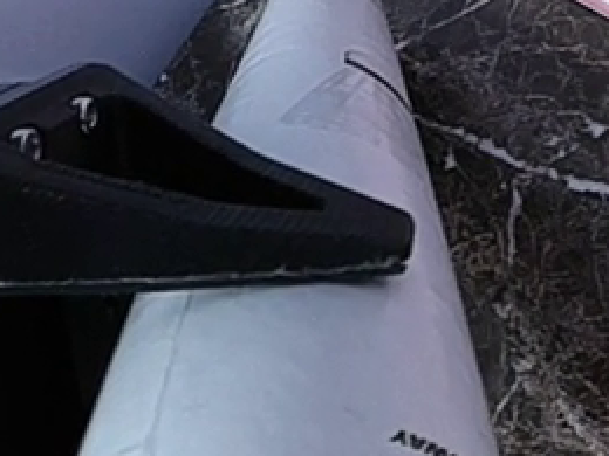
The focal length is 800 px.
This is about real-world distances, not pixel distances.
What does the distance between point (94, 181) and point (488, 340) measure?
217 mm

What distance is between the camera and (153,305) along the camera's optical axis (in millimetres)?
124

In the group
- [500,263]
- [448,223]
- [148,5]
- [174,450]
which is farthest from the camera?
[148,5]

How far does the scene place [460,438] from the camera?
0.095 m

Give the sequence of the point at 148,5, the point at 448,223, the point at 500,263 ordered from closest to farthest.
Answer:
the point at 500,263 → the point at 448,223 → the point at 148,5

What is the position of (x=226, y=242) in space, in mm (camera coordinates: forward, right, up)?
(116, -11, -2)

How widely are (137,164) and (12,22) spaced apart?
48.0 centimetres

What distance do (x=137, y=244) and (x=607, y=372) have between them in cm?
20.0

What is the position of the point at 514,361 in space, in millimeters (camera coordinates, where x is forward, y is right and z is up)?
(289, 78, -49)

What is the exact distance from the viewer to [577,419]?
0.853 ft

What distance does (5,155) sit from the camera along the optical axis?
0.114 m

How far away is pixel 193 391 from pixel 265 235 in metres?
0.028

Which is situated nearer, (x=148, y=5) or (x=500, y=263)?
(x=500, y=263)

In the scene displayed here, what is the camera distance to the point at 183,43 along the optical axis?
23.43 inches

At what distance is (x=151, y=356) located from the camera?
0.108 meters

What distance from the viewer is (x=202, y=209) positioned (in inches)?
4.64

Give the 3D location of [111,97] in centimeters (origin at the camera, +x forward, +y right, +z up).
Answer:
(14.6, -3.6, 2.5)

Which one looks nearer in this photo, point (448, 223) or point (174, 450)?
point (174, 450)

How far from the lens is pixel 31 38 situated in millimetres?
580

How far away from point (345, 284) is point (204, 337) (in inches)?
0.96

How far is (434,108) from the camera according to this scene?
1.230 feet

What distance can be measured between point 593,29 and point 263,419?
29.0 cm
